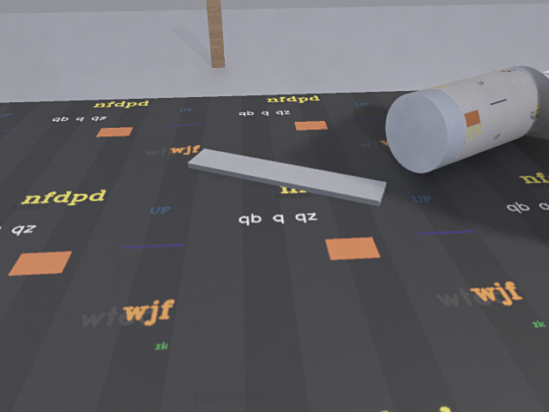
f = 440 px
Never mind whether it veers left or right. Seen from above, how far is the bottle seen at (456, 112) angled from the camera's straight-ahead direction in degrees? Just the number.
59
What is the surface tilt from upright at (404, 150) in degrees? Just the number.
0
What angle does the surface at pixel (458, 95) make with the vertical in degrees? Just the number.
69
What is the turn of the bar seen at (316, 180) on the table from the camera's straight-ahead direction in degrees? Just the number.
68
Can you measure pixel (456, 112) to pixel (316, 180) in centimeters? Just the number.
8.9
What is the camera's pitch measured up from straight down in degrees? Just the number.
56
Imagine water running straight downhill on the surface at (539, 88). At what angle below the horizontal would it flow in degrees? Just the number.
47
